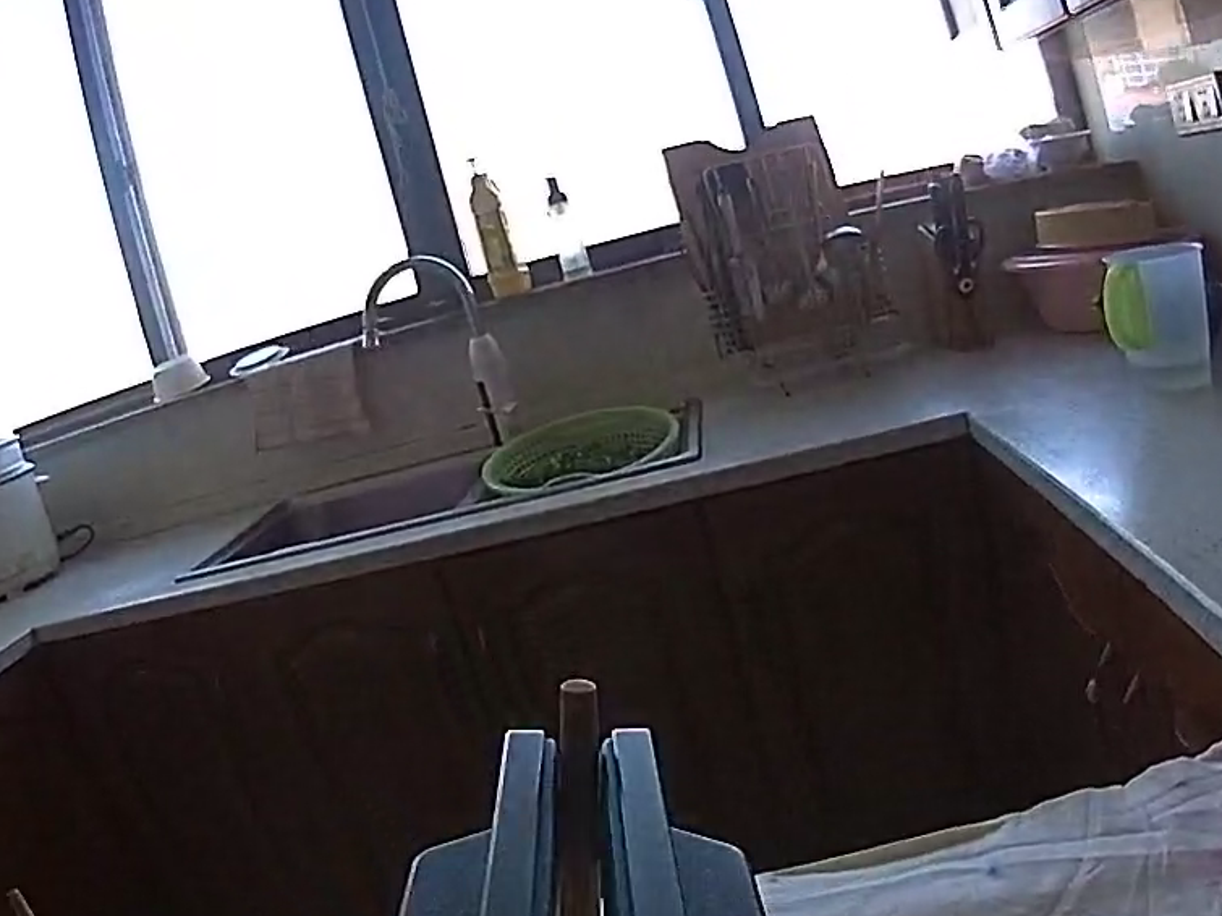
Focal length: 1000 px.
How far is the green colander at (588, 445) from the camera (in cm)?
150.5
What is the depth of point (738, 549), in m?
1.248
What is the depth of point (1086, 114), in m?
1.656
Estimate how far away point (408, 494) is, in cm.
167.9
